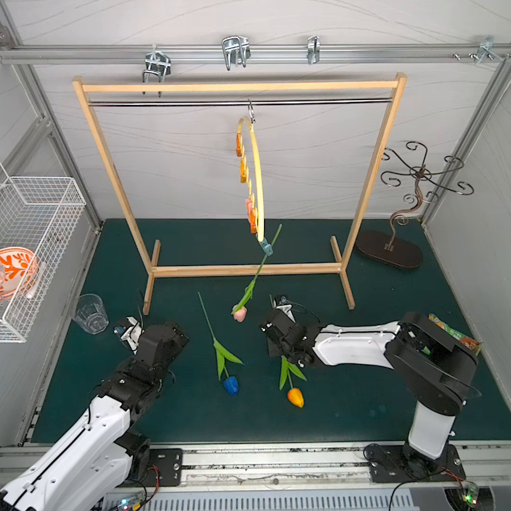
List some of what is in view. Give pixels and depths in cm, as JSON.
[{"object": "blue tulip flower", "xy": [232, 385], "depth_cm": 83.9}, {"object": "aluminium base rail", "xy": [232, 469], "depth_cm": 76.2}, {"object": "brown metal mug tree", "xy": [373, 245], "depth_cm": 114.5}, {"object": "white wire basket", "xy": [27, 224], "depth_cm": 78.9}, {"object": "wooden clothes rack", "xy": [339, 269], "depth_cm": 108.1}, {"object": "clear drinking glass", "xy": [91, 314], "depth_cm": 98.8}]
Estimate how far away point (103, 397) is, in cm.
56.8
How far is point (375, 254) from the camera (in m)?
1.135
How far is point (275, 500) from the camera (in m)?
0.716
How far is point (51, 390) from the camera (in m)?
0.867
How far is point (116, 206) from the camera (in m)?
0.842
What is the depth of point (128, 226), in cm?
89.5
